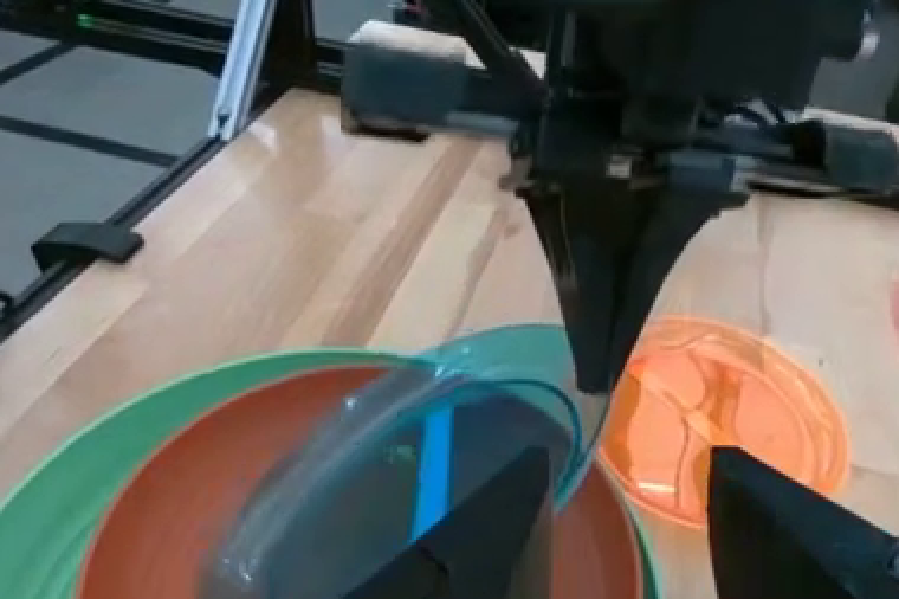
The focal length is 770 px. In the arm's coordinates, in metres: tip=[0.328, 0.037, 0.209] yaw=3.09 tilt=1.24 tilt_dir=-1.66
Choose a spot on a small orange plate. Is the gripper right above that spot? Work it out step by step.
Small orange plate: pixel (722, 427)
Where the gripper would land: below the picture
Gap right in the picture ≈ 0.109 m
Gap up in the picture ≈ 0.230 m
Picture right, in the arm's axes = (cos(yaw), sin(yaw)) = (cos(3.09), sin(3.09)) = (-0.999, 0.052)
Picture up, in the arm's axes = (-sin(yaw), cos(yaw)) = (-0.052, -0.999)
Move = gap right × picture right + gap up × picture up = 0.109 × (-0.999, 0.052) + 0.230 × (-0.052, -0.999) = (-0.121, -0.224) m
Goal = tip + move = (0.328, 0.037) + (-0.121, -0.224) = (0.207, -0.187) m
Distance to move = √((-0.121)² + (-0.224)²) = 0.255 m
Lined up (within 0.02 m)? 0.255 ≥ 0.02, so no
